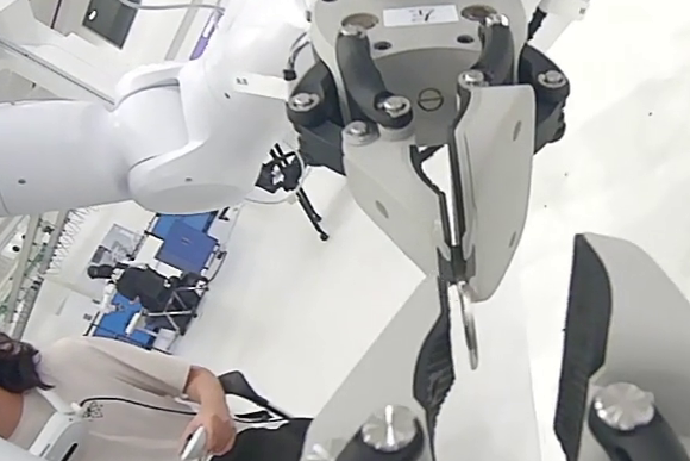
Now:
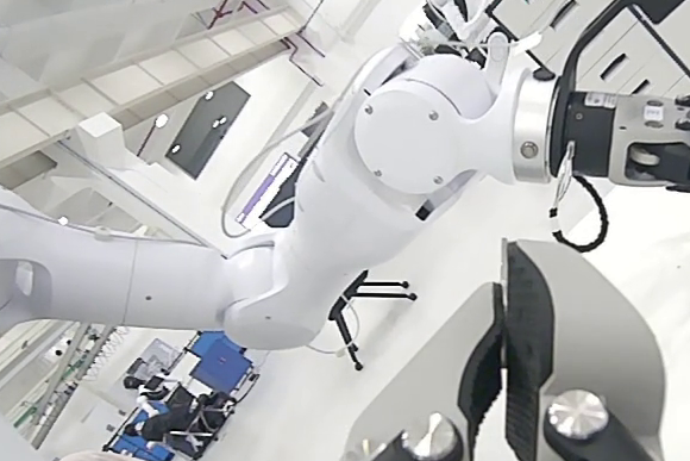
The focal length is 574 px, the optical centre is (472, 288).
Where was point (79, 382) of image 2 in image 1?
[44, 276]
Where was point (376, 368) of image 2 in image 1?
[341, 239]
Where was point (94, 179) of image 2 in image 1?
[9, 59]
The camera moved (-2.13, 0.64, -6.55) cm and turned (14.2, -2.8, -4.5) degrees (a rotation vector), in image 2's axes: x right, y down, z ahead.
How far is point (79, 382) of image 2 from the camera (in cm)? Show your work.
Match in image 1: (44, 276)
Lens distortion: too large to triangulate
Estimated depth ≈ 448.8 cm
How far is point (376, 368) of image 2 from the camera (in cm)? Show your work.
Match in image 1: (341, 239)
Lens distortion: small
Without the rotation = (341, 239) rotated by (-14.2, 2.8, 4.5) degrees = (368, 373)
Shift in x = 368 − 376 = -8 px, too small to triangulate
Estimated depth ≈ 317.1 cm
